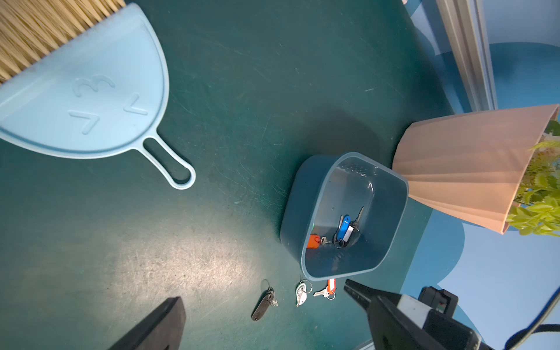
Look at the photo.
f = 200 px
[request] In end-effector terms, how much left/right and up/down until the tool tip points at the pale blue dustpan?
[reply] Left 5.5 in; up 2.9 in.
[request] The gripper must shift which way to line up with the flowerpot @ [461, 159], left or right?
[reply] Right.
[request] What distance along the pointing axis separates the jaws from the pale blue dustpan?
[reply] Roughly 3.4 in.
